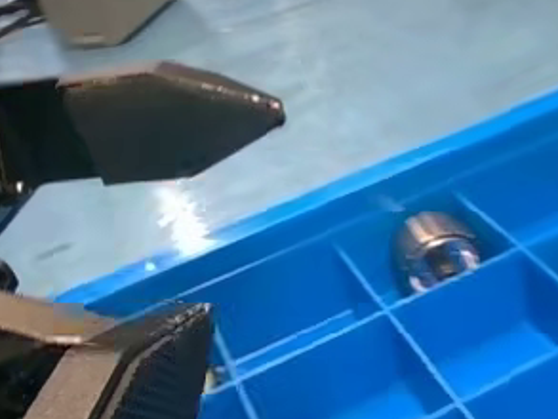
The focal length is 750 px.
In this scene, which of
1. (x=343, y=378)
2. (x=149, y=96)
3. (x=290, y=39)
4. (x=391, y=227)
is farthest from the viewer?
(x=290, y=39)

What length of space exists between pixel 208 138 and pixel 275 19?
1.575 feet

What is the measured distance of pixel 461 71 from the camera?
486mm

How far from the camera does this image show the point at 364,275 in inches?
11.78

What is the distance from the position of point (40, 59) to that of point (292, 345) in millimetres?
465

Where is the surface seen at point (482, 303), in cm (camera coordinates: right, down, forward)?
(7.3, 3.4, 26.4)

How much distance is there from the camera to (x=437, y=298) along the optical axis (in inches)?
10.10

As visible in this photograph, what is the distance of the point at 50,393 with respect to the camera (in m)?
0.07

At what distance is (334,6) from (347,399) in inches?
17.59

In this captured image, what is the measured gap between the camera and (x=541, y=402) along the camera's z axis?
225 mm

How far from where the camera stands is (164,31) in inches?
26.64

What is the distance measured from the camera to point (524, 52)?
1.606ft

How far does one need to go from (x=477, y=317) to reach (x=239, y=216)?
0.573ft

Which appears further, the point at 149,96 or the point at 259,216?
the point at 259,216

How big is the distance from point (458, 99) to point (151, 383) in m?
0.40

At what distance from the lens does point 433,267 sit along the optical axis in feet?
0.93

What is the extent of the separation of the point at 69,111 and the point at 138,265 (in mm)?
104

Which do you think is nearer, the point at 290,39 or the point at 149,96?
the point at 149,96

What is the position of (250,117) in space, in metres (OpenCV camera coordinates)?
(-0.006, -0.022, 0.180)

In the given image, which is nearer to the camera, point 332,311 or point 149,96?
point 149,96

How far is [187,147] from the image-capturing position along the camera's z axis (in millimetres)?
186

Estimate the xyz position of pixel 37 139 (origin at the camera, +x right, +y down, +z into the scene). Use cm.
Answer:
(-5.8, -1.6, 19.0)

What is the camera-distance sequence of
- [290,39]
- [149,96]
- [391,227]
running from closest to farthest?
[149,96] → [391,227] → [290,39]
